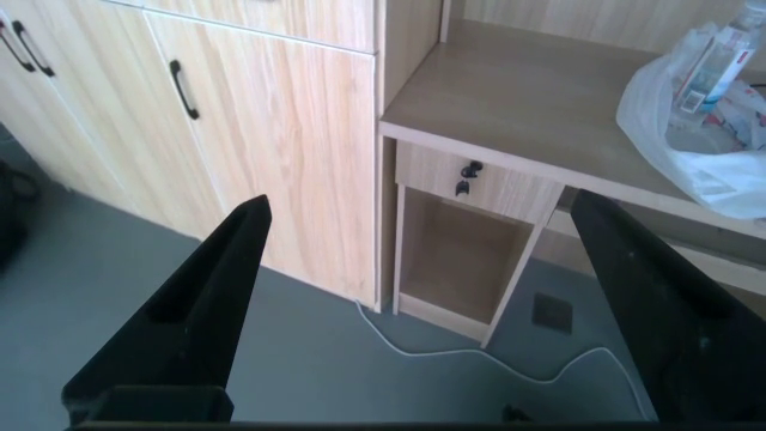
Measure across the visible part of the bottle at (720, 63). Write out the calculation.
True size ≈ 5.1 cm
Edges: (703, 51), (736, 75)
Size in the image = √((736 − 703)² + (75 − 51)²) = 41 px
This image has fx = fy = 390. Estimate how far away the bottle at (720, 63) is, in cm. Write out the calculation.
Distance = focal length × true size ÷ size in the image = 390 × 5.1 ÷ 41 = 48.5 cm
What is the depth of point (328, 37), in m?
0.523
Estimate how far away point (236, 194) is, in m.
0.845
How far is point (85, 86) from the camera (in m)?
0.787
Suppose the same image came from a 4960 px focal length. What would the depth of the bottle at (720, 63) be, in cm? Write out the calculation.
Distance = focal length × true size ÷ size in the image = 4960 × 5.1 ÷ 41 = 617.0 cm
